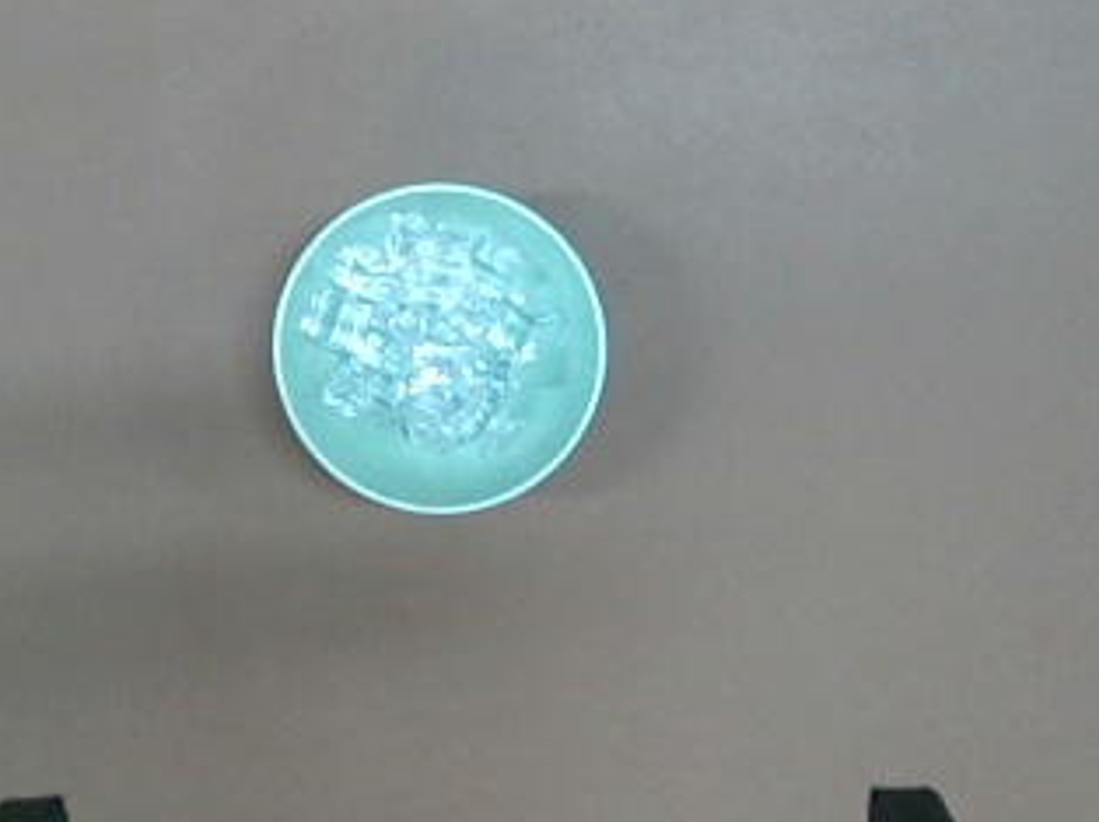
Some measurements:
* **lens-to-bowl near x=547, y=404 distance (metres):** 0.581
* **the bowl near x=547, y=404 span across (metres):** 0.135
